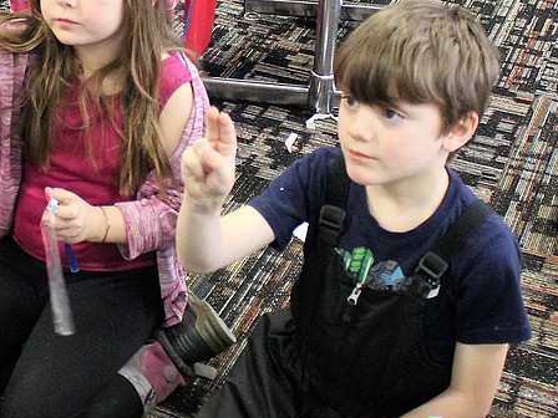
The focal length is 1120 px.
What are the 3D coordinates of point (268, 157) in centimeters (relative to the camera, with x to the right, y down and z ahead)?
(-3, -12, 266)

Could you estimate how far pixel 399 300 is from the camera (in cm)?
154

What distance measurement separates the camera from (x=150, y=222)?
173cm

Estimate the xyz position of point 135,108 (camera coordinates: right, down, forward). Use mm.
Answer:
(-221, -154, 1718)

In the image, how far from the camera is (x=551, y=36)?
335 cm

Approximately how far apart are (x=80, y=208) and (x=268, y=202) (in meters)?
0.28

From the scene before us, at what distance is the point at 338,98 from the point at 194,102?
3.80 feet

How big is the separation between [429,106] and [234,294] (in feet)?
2.73

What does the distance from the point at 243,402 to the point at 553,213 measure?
3.60 ft

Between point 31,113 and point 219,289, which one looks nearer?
point 31,113

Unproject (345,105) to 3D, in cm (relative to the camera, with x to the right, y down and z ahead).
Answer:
(9, -14, 150)

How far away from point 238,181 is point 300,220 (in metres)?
0.98

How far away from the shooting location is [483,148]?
9.04ft

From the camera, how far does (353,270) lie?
1.56 m

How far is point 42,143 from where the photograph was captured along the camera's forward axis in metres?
1.77

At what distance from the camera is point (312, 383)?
167 cm

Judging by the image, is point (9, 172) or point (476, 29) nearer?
point (476, 29)

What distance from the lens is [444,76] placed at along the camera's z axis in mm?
1451

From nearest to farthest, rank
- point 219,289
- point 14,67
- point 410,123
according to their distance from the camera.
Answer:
point 410,123 < point 14,67 < point 219,289

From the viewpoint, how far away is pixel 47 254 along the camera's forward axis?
71.2 inches

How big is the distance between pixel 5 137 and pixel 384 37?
0.66 meters

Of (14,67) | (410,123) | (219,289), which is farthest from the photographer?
(219,289)
